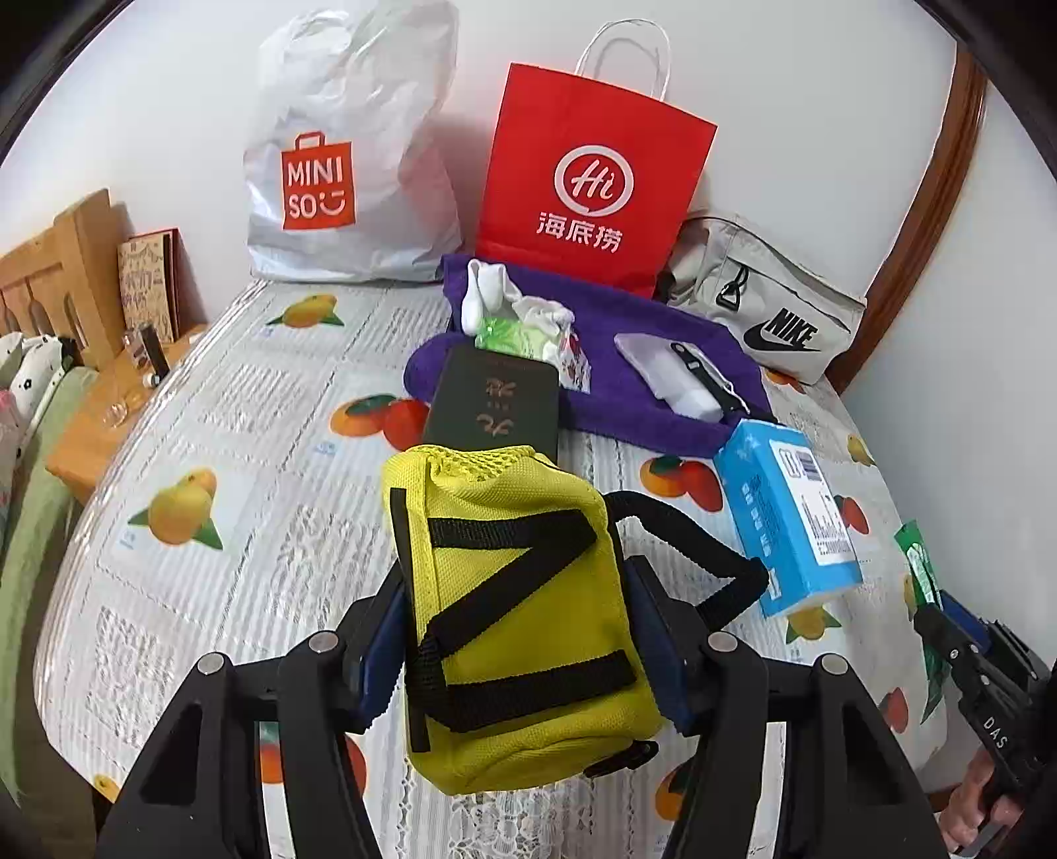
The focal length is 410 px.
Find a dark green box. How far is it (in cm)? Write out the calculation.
Pixel: (492, 403)
Opposite edges: (435, 388), (558, 413)
Span in the image = sqrt((558 - 435)**2 + (413 - 388)**2) = 126 px
Actual span ~ 7.8 cm
Depth = focal length * actual span / span in the image = 410 * 7.8 / 126 = 25.4 cm
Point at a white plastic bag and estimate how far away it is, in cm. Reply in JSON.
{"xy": [344, 165], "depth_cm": 27.0}
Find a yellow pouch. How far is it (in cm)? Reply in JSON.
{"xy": [516, 595], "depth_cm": 9.8}
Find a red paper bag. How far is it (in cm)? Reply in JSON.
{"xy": [587, 178], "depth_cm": 35.5}
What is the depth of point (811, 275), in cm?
41.6
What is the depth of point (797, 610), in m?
0.250
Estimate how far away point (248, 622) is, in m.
0.182
